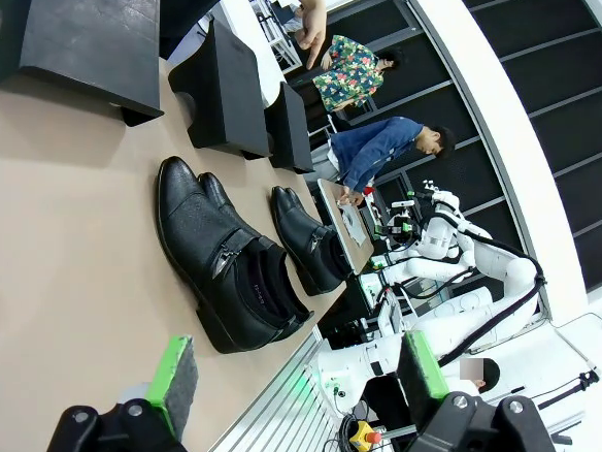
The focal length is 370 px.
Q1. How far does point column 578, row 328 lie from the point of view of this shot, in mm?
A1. 3589mm.

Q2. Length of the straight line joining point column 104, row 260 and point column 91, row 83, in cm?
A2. 17.8cm.

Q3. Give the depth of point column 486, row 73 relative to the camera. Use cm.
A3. 392.4cm.

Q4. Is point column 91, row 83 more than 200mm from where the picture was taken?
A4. Yes.

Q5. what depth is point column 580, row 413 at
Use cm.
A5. 76.0cm.

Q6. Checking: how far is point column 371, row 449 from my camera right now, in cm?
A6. 107.8cm.

